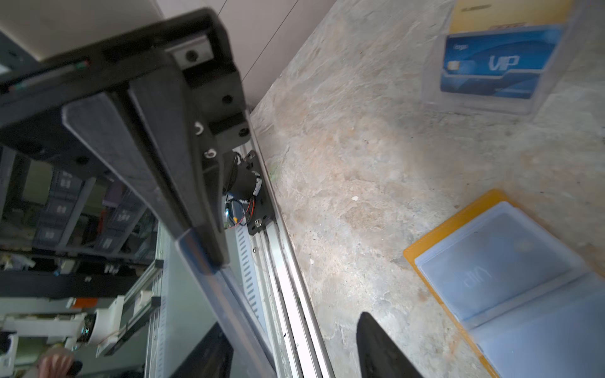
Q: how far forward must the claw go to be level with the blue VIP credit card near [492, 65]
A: 7.2 inches
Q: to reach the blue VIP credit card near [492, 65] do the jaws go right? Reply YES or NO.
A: YES
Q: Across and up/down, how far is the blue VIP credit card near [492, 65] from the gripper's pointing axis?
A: right 8.0 inches; up 4.2 inches
